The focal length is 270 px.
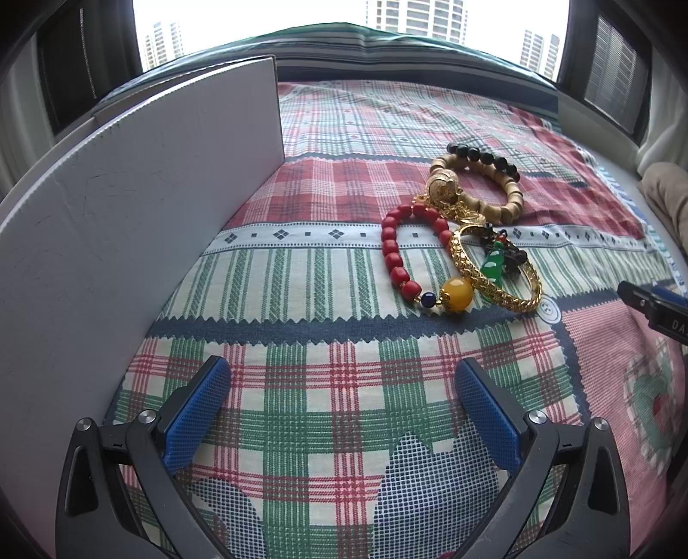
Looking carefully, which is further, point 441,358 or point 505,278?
point 505,278

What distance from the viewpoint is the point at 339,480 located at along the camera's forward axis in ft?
0.265

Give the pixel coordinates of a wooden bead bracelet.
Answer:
(510, 196)

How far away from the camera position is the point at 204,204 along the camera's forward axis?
13.7cm

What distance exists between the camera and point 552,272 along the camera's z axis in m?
0.140

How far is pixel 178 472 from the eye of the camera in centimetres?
7.6

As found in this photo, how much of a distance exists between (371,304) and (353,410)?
0.167ft

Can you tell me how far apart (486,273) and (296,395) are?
11.2 centimetres

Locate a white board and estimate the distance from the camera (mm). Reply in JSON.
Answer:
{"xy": [129, 224], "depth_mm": 89}

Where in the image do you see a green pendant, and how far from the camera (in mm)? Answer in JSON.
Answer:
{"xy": [493, 268], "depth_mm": 128}

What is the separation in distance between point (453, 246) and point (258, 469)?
13.7 centimetres

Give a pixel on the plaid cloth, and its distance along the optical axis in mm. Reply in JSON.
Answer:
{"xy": [301, 267], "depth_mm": 140}

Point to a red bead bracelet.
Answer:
(394, 254)

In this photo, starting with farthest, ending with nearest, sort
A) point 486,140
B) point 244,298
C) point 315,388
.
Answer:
point 486,140 > point 244,298 > point 315,388

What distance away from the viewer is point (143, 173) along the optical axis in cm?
8.7

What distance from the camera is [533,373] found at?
0.099 metres

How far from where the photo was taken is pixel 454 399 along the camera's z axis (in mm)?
99

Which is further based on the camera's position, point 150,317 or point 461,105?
point 461,105

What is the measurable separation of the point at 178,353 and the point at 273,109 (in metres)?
0.179

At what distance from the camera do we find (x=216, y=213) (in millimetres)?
151

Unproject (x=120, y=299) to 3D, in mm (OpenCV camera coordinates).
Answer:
(-104, 7, 93)

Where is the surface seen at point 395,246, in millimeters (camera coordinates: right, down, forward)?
(30, -21, 142)
